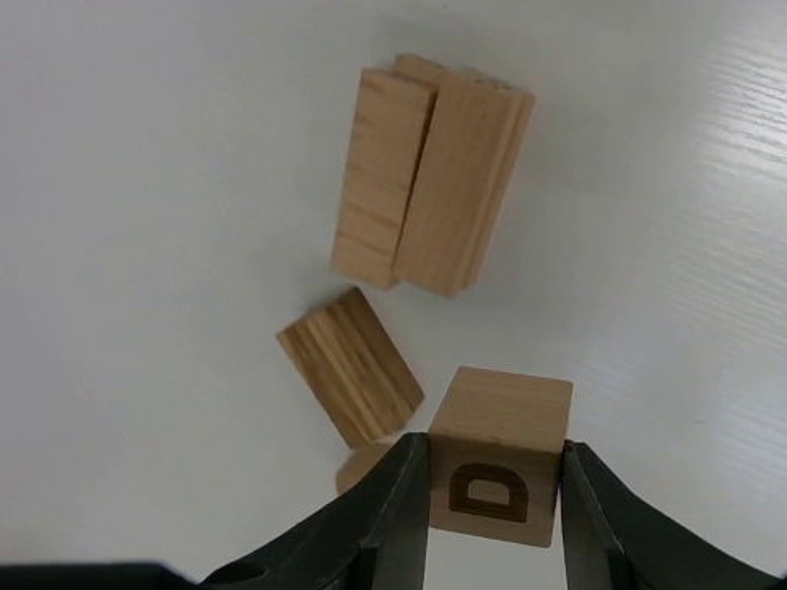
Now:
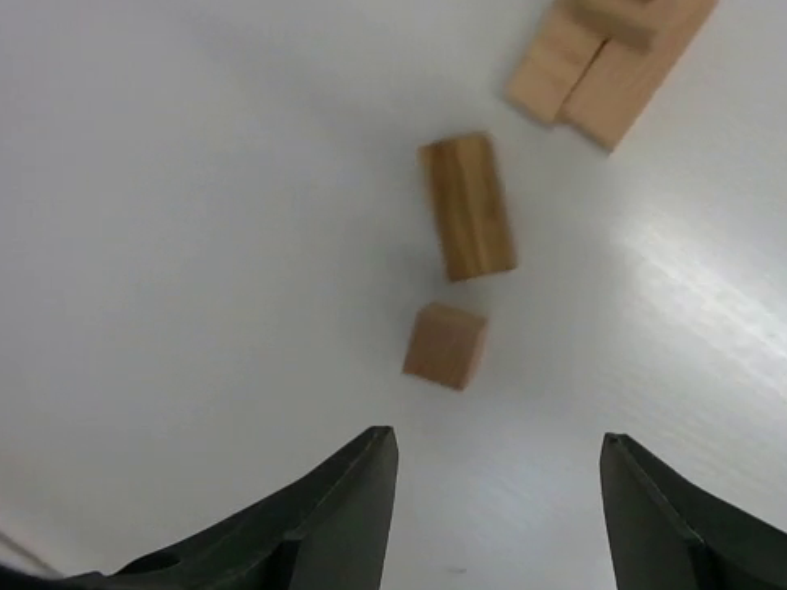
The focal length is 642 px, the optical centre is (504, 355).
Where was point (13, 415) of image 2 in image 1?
hidden
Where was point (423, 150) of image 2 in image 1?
[282, 337]
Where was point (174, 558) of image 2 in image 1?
on the gripper
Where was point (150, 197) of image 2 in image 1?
[103, 389]
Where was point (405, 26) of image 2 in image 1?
[237, 197]
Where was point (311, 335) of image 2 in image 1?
[273, 479]
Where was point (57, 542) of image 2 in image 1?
out of view
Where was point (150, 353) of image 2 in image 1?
[160, 508]
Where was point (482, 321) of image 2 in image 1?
hidden
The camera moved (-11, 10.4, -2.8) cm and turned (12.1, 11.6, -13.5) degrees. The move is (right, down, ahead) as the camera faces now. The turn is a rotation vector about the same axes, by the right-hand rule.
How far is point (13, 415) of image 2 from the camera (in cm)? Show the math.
Match in image 1: hidden, so can't triangulate
Depth ≈ 34.7 cm
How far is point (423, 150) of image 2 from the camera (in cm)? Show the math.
Match in image 1: (282, 337)
Lens distortion: small
Corrected for the turn = (282, 337) rotated by (-12.1, -11.6, 13.5) degrees = (117, 404)
Disparity in x = 117 − 423 = -306 px
Pixels from centre = 117 − 504 = -387 px
Depth = (focal length × move right − pixels from centre × move ahead) ÷ disparity = (642 × (-11) − (-387) × (-2.8)) ÷ (-306) = (-7062 − 1083.6) ÷ (-306) = -8145.6 ÷ (-306) = 26.6 cm
